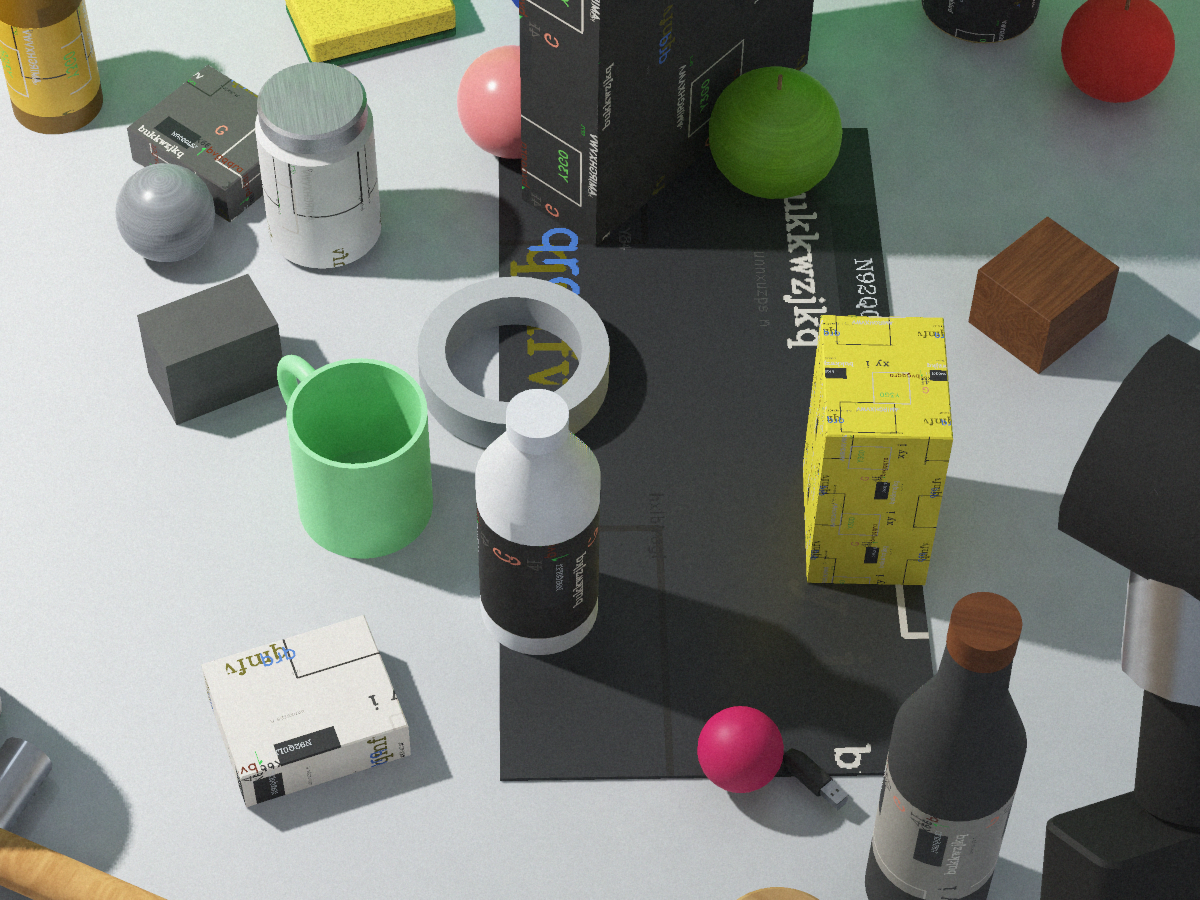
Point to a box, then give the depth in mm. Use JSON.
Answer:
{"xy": [306, 710], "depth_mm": 1314}

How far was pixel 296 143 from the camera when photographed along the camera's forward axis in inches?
56.98

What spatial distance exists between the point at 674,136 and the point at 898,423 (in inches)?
12.36

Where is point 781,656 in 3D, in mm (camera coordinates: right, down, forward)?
(94, 107, 1369)

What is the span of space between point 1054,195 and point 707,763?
46.7cm

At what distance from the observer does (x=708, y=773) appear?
1301 mm

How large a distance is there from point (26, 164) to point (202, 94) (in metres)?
0.11

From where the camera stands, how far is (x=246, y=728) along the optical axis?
1308mm

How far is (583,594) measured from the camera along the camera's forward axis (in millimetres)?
1342

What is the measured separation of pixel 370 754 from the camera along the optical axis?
1318 millimetres

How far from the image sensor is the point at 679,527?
1.42 meters

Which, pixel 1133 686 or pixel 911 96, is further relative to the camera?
pixel 911 96

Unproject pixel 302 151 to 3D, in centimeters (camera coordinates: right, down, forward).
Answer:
(-16.4, -16.4, 145.2)

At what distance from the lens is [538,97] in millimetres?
1483

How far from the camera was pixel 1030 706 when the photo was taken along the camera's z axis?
1.35 metres

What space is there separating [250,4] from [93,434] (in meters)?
0.35

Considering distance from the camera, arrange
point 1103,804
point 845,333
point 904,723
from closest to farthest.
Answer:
point 1103,804 < point 904,723 < point 845,333

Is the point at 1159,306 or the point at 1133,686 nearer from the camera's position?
the point at 1133,686
